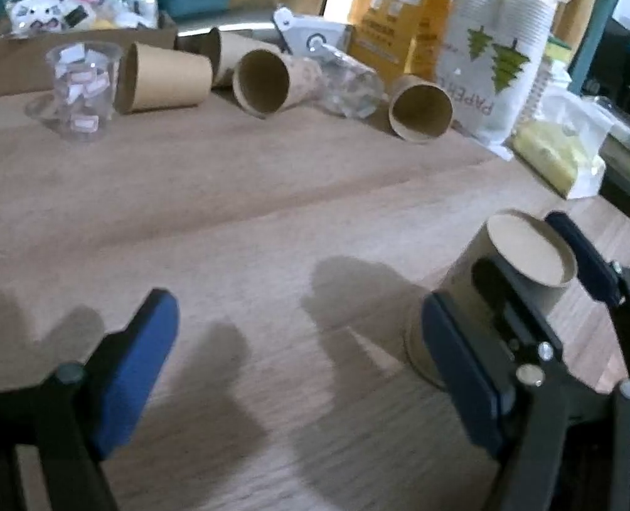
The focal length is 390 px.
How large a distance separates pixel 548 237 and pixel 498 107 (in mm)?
328

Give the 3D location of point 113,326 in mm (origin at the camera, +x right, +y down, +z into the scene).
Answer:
(-99, 39, 172)

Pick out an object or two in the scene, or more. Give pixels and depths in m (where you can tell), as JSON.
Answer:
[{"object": "cardboard box", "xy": [5, 59], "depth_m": 0.261}, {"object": "clear plastic cup", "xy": [84, 91]}]

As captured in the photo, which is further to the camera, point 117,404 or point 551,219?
point 551,219

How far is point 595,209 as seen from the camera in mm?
410

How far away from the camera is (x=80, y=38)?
0.296 metres

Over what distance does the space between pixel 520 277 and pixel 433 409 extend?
84 millimetres

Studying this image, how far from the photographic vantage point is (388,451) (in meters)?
0.164

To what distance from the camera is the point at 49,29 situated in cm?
27.1

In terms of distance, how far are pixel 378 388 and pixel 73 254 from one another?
0.186m

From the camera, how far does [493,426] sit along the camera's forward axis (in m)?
0.069

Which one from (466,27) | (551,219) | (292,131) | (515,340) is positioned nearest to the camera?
(515,340)

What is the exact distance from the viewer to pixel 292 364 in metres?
0.188

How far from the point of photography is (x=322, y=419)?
0.557 ft

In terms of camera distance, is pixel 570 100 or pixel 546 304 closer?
pixel 546 304

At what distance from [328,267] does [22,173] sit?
237 millimetres

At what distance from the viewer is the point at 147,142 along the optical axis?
0.294 metres

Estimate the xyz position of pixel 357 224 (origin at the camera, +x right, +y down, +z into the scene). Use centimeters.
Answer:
(3.1, -2.3, 28.4)
